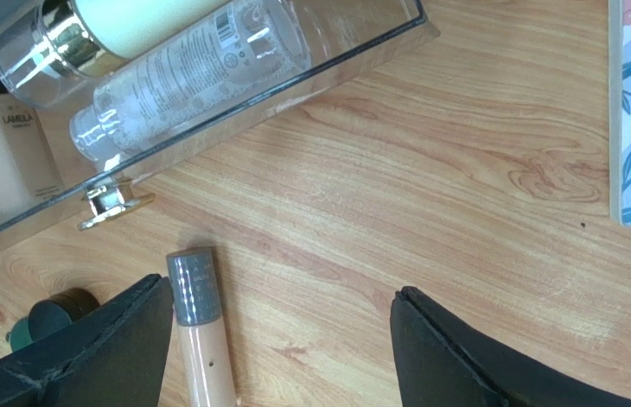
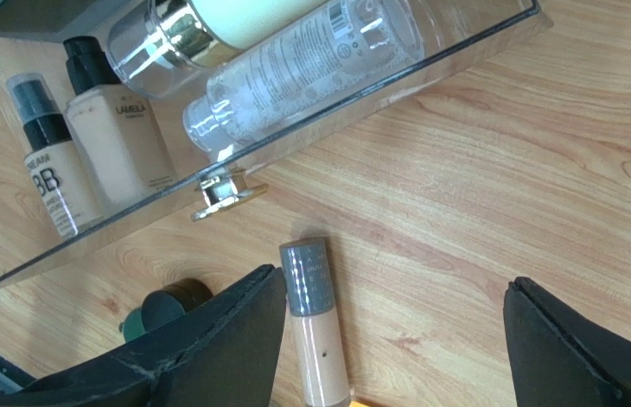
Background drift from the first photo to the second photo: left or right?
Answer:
Right
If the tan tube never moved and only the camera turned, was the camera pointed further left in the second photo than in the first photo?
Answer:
Yes
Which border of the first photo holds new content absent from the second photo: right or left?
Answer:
Right
